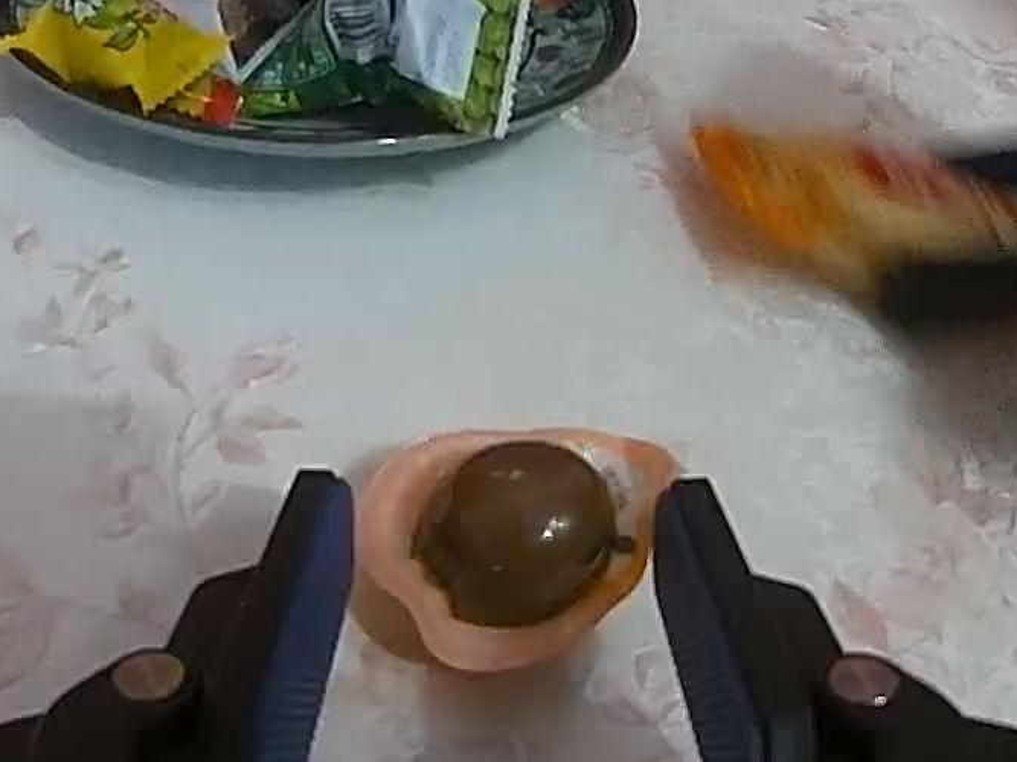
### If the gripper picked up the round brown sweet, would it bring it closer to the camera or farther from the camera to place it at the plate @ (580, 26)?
farther

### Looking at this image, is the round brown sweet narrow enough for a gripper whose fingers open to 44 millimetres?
Yes

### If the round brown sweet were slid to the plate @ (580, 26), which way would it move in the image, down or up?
up

